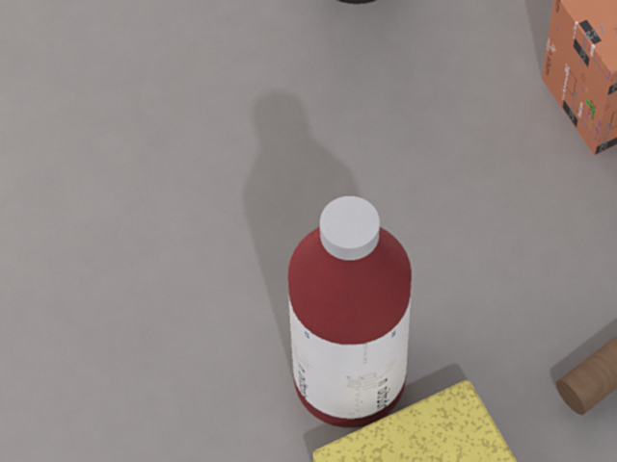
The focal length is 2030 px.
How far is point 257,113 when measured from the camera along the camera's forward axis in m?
1.282

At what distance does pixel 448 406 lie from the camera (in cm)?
115.2

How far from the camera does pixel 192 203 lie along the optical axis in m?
1.252

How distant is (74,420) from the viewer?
3.888ft

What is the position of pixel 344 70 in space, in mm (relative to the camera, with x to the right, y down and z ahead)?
(23, -102, 1296)

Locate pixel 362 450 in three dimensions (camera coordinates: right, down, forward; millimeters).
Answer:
(30, 124, 1140)

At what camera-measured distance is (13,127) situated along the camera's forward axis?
1.280 meters

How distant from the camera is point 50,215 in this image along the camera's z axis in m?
1.250

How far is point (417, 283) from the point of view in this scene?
4.013ft

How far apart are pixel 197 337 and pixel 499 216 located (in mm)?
201

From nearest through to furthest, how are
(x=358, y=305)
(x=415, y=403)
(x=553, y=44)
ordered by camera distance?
(x=358, y=305), (x=415, y=403), (x=553, y=44)

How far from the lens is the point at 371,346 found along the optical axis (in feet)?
3.560

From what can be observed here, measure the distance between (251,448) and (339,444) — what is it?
0.061 m

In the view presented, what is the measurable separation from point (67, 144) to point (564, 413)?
1.156 ft

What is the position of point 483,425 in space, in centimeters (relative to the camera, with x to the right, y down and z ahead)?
(9.9, 11.0, 114.6)

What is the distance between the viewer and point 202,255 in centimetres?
123.5

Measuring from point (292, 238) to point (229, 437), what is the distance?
0.136 metres

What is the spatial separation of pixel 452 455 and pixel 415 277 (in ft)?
0.434

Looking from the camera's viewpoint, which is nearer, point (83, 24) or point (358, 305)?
point (358, 305)

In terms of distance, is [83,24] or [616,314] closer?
[616,314]

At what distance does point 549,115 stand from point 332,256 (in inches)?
11.37

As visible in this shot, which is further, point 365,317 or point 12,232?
point 12,232

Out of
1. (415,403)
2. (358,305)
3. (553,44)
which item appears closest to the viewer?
(358,305)
